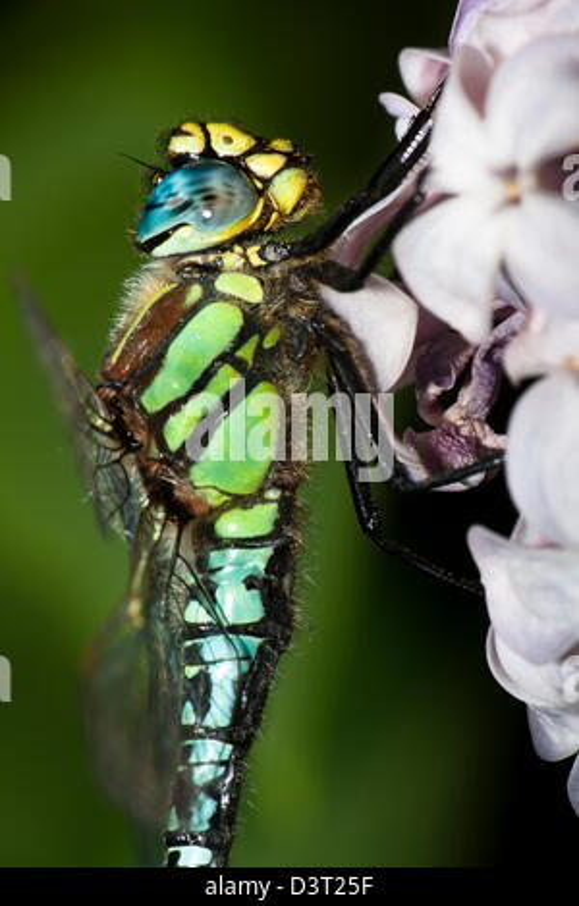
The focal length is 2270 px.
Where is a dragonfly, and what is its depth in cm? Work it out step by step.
Position in the image: (207, 498)
Edges: (161, 862), (259, 139)
Size in pixels = √((259 − 161)² + (862 − 139)²) = 730 px
True size ≈ 3.1 cm
Distance = focal length × true size ÷ size in pixels = 2270 × 3.1 ÷ 730 = 9.6 cm
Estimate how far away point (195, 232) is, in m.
0.097
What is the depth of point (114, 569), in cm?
13.4
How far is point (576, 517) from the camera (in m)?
0.081
